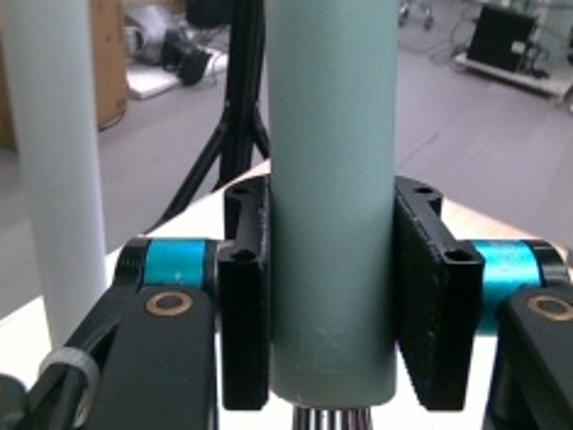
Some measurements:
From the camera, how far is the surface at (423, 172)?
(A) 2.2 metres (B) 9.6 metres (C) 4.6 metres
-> (A)
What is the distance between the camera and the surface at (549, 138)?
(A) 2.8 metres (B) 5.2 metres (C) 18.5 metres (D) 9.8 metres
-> (A)
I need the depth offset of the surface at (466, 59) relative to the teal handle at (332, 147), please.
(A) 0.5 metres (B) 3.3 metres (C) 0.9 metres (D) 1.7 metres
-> (B)
